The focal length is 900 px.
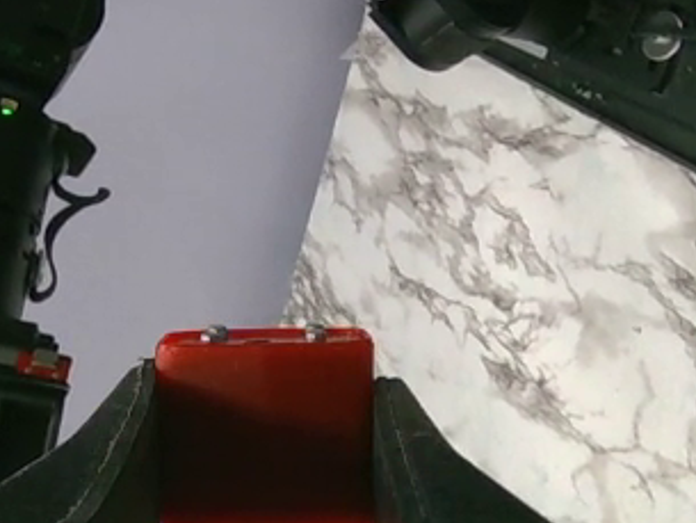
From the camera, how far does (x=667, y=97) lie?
57.6cm

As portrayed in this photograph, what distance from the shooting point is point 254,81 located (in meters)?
0.888

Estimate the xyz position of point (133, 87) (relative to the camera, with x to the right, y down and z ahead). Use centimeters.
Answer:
(-20.1, -16.2, 83.5)

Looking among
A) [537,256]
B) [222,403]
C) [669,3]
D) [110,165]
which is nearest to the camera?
[222,403]

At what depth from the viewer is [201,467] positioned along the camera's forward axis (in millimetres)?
133

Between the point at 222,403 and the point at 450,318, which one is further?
the point at 450,318

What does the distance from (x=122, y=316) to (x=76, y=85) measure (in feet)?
0.831

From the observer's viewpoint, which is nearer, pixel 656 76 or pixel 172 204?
pixel 656 76

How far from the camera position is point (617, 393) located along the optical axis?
0.606 metres

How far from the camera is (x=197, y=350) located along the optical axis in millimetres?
133

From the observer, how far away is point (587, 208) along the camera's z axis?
628mm

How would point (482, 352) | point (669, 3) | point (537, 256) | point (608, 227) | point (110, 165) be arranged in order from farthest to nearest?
point (110, 165), point (482, 352), point (537, 256), point (608, 227), point (669, 3)

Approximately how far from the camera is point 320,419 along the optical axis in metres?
0.134

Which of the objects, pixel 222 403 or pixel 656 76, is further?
pixel 656 76

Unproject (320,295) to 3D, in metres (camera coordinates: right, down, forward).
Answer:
(-0.029, 0.036, 0.929)

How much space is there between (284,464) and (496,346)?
587 millimetres

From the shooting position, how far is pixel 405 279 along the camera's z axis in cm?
80.6

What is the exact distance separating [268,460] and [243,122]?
31.22 inches

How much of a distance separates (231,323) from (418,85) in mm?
367

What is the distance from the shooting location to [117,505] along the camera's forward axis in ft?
0.317

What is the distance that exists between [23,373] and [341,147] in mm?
591

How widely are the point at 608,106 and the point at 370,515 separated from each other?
20.86 inches

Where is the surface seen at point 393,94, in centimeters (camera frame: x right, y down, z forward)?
(4.1, -15.1, 82.4)
